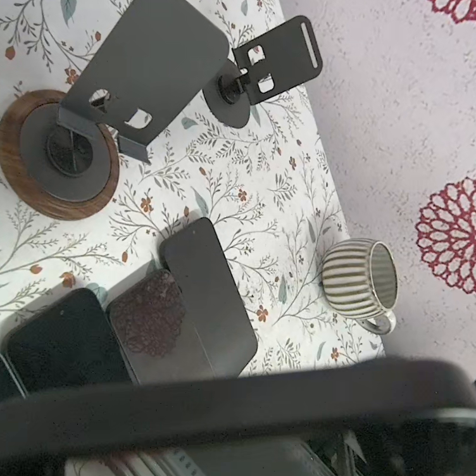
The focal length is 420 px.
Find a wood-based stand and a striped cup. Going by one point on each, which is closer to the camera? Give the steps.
Wood-based stand: at (58, 150), depth ≈ 31.0 cm
Striped cup: at (361, 276), depth ≈ 53.0 cm
Compare the depths: 31.0 < 53.0
Answer: wood-based stand
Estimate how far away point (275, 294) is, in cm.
50.1
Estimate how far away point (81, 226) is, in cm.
33.0
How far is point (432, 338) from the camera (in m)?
0.712
